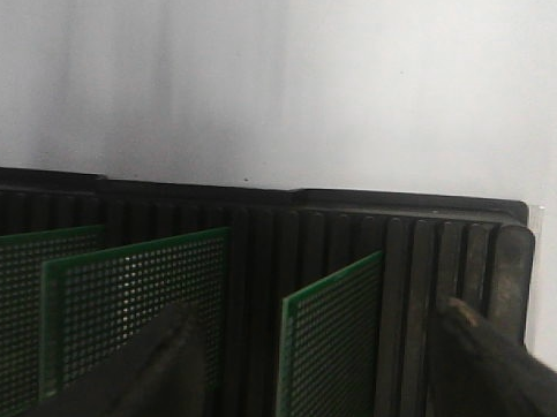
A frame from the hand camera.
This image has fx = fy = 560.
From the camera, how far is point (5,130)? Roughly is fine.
258 mm
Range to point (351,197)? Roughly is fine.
234 mm
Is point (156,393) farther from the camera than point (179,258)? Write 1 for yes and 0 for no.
0
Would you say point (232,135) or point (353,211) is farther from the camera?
Point (232,135)
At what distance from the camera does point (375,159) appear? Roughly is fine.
235 mm
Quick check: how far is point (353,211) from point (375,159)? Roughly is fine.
39 mm
